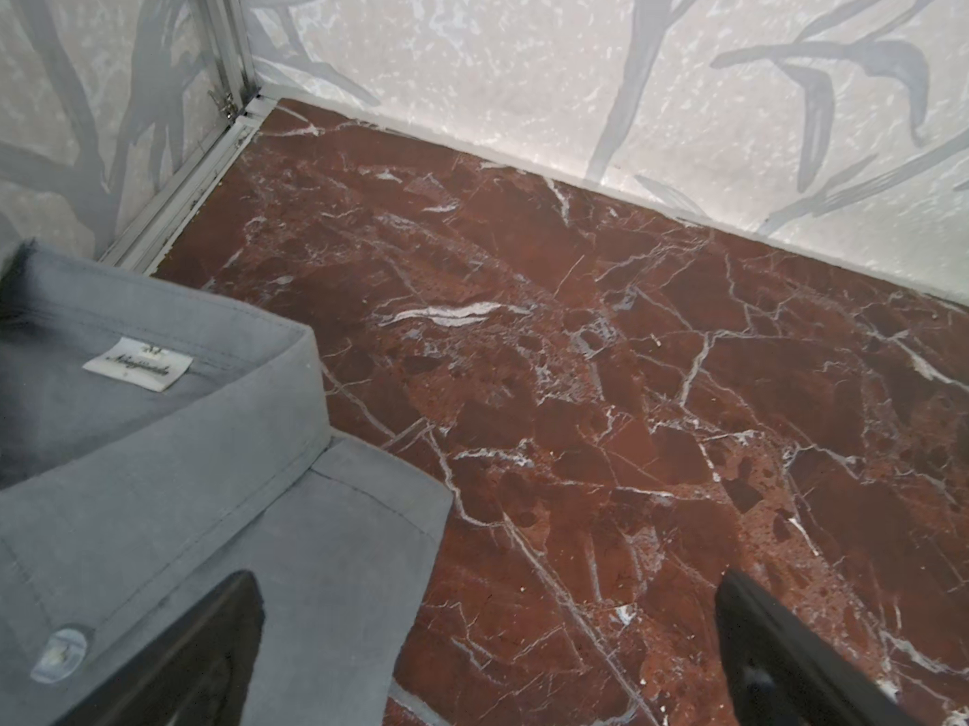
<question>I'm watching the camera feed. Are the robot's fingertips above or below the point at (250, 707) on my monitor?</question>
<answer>above</answer>
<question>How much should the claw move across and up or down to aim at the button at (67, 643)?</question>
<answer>left 0.120 m; down 0.044 m</answer>
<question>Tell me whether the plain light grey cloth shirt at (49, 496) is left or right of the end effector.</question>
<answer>left</answer>
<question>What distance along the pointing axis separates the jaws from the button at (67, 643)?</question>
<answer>around 0.020 m</answer>
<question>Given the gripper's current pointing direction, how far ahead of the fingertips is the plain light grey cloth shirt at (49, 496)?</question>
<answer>around 0.040 m</answer>
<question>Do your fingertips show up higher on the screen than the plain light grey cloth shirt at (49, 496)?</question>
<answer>no</answer>
